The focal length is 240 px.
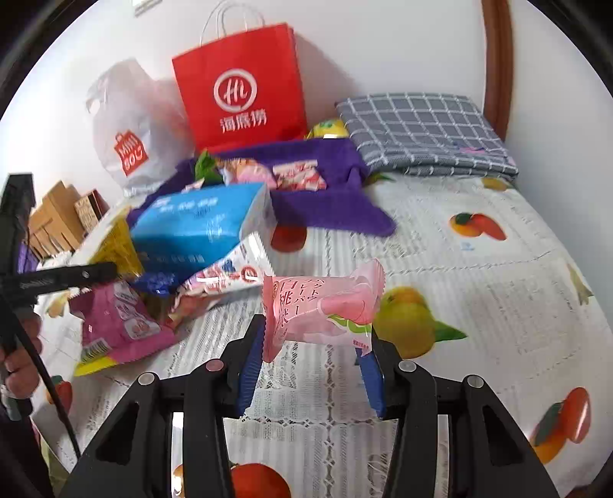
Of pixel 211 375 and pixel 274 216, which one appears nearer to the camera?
pixel 211 375

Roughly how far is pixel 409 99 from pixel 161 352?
581 mm

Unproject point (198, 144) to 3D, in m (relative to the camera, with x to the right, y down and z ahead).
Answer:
(-0.238, -0.243, 0.413)

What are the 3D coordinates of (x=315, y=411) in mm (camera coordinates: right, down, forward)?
(3, 94, 125)

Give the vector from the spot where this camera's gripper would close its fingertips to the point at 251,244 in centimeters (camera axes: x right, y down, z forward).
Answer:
(-4.7, -4.8, 4.7)

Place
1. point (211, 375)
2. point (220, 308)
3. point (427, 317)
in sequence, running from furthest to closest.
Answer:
point (220, 308) → point (427, 317) → point (211, 375)

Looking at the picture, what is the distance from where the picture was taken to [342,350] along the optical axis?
154 mm

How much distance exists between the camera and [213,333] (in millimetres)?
175

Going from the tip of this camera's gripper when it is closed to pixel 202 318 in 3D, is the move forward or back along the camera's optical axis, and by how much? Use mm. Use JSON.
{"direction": "forward", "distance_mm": 57}

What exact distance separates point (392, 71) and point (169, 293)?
1.865 feet

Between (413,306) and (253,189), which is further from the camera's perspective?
(253,189)

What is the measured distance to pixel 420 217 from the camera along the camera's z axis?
251 mm

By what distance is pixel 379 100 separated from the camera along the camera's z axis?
39.2 centimetres

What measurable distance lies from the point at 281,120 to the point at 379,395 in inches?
17.42

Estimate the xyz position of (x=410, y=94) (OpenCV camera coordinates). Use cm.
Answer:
(21.4, -36.0, 38.5)

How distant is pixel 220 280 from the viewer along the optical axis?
175 millimetres

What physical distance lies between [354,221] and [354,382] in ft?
0.52

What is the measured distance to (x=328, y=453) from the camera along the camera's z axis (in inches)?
4.15

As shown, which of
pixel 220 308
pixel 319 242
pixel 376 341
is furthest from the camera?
pixel 319 242

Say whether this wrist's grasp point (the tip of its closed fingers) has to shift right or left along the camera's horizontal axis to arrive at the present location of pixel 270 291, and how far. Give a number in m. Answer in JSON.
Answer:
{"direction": "left", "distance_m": 0.021}

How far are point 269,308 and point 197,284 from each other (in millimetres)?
100

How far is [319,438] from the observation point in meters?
0.11

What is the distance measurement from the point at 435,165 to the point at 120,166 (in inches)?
25.55

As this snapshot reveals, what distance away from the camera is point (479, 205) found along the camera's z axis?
0.26m

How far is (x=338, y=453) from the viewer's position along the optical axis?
10.5 centimetres

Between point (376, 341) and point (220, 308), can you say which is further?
point (220, 308)

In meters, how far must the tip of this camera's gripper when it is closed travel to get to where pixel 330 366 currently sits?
0.04
